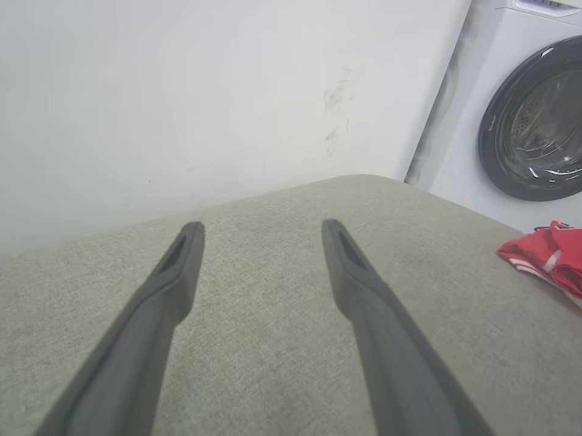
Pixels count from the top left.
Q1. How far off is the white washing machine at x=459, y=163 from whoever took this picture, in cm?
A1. approx. 99.1 centimeters

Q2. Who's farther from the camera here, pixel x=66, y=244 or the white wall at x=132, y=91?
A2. the white wall at x=132, y=91

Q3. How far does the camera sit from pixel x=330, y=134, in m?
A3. approx. 0.702 meters

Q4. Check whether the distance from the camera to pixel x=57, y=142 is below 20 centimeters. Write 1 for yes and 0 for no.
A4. 0

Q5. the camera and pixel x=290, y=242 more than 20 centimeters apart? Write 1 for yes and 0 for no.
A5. 1

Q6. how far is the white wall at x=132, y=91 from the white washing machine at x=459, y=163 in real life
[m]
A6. approx. 0.981 meters

